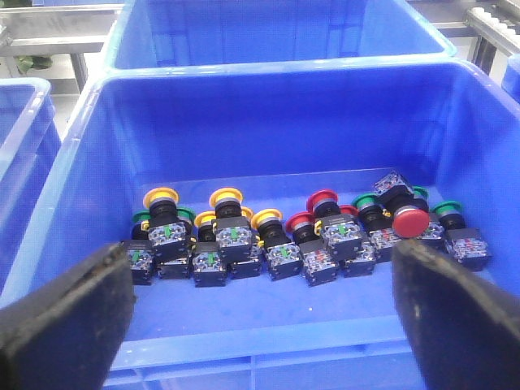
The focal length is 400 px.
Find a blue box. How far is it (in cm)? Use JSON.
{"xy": [158, 32], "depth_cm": 71.9}
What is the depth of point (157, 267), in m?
0.42
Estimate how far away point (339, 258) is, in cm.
41.1
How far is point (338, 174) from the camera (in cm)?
55.5
